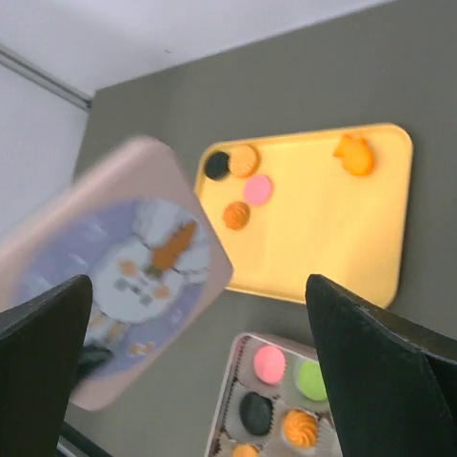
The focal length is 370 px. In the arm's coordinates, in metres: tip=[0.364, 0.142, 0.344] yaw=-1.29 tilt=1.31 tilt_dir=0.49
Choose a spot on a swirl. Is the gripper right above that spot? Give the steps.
Swirl: pixel (299, 424)
Going straight down, the gripper lands at: (387, 338)
Gap right in the image ~ -0.099 m
Gap up in the image ~ -0.086 m
Image right, in the arm's axes = (cos(yaw), sin(yaw)) = (cos(-1.29), sin(-1.29)) = (0.277, -0.961)
Image up, in the arm's axes = (-sin(yaw), cos(yaw)) = (0.961, 0.277)
Move = gap right * image right + gap up * image up = -0.099 * (0.277, -0.961) + (-0.086) * (0.961, 0.277) = (-0.110, 0.071) m
Goal = tip + move = (0.364, 0.142) + (-0.110, 0.071) = (0.254, 0.213) m
Length of the move = sqrt((-0.110)**2 + 0.071**2) = 0.131 m
Lined up (within 0.02 m)? 0.131 >= 0.02, so no
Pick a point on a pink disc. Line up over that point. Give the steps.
Pink disc: pixel (259, 186)
Going straight down, the gripper lands at: (387, 338)
Gap right in the image ~ -0.134 m
Gap up in the image ~ 0.214 m
Image right, in the arm's axes = (cos(yaw), sin(yaw)) = (cos(-1.29), sin(-1.29)) = (0.277, -0.961)
Image up, in the arm's axes = (-sin(yaw), cos(yaw)) = (0.961, 0.277)
Move = gap right * image right + gap up * image up = -0.134 * (0.277, -0.961) + 0.214 * (0.961, 0.277) = (0.169, 0.188) m
Goal = tip + move = (0.364, 0.142) + (0.169, 0.188) = (0.533, 0.330) m
Length of the move = sqrt(0.169**2 + 0.188**2) = 0.253 m
Lined up before the move (within 0.02 m)? 0.253 >= 0.02, so no
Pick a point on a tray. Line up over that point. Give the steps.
Tray: pixel (331, 223)
Going straight down, the gripper lands at: (387, 338)
Gap right in the image ~ -0.042 m
Gap up in the image ~ 0.138 m
Image right, in the arm's axes = (cos(yaw), sin(yaw)) = (cos(-1.29), sin(-1.29)) = (0.277, -0.961)
Image up, in the arm's axes = (-sin(yaw), cos(yaw)) = (0.961, 0.277)
Move = gap right * image right + gap up * image up = -0.042 * (0.277, -0.961) + 0.138 * (0.961, 0.277) = (0.121, 0.079) m
Goal = tip + move = (0.364, 0.142) + (0.121, 0.079) = (0.485, 0.221) m
Length of the move = sqrt(0.121**2 + 0.079**2) = 0.145 m
Lined up before the move (within 0.02 m)? 0.145 >= 0.02, so no
